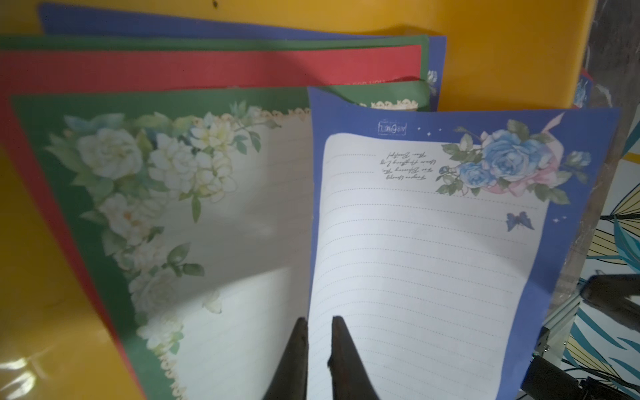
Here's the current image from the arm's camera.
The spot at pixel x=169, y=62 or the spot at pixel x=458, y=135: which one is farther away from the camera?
Probably the spot at pixel x=458, y=135.
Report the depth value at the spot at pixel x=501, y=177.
I'd say 115 mm.
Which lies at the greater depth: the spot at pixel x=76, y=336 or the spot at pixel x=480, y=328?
I think the spot at pixel x=480, y=328.
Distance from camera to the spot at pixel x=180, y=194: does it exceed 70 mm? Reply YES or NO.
YES.
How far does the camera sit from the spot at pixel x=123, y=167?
Depth: 77 mm.
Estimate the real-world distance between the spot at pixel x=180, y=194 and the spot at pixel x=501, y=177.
Roughly 151 mm.
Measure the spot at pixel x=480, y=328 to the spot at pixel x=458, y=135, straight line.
It's about 111 mm.
